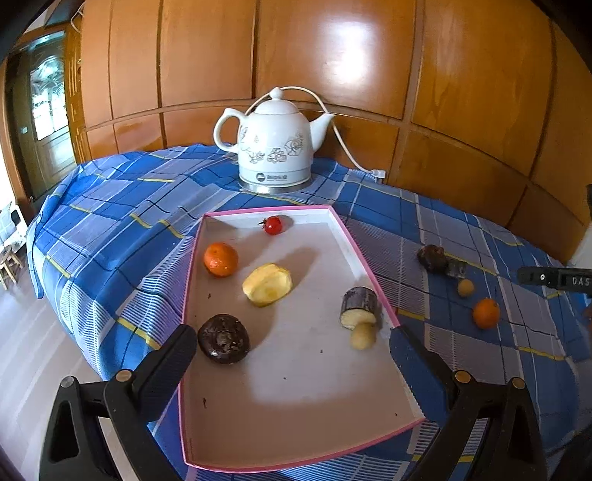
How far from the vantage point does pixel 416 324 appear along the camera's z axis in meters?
0.224

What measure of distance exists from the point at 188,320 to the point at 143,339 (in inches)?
2.41

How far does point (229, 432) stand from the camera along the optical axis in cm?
12.7

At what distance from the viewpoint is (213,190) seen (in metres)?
0.422

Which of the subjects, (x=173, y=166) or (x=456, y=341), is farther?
(x=173, y=166)

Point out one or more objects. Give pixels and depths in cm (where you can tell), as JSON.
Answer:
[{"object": "peeled yellow fruit", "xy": [267, 284], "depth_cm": 22.7}, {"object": "pink-rimmed white tray", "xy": [374, 276]}, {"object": "dark passion fruit", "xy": [223, 338], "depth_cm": 17.1}, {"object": "small pale fruit", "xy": [363, 336], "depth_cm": 18.5}, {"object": "cherry tomato", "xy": [273, 225], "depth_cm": 31.3}, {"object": "white electric kettle", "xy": [275, 146], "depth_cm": 37.9}]

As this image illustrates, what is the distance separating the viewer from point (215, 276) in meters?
0.255

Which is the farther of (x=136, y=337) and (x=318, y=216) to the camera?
(x=318, y=216)

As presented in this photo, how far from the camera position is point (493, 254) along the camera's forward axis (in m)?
0.350

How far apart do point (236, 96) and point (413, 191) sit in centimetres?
53.6

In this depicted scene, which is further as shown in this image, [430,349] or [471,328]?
[471,328]

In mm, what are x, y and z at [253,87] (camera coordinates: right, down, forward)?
(-111, -409, 515)

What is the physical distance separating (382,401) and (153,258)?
31.2 cm

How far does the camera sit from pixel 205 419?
0.133m

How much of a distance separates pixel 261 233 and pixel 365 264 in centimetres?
15.2

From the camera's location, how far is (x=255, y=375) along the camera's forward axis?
0.170m

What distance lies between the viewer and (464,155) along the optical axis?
0.425 meters

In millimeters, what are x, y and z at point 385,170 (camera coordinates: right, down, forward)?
(222, -178, 533)
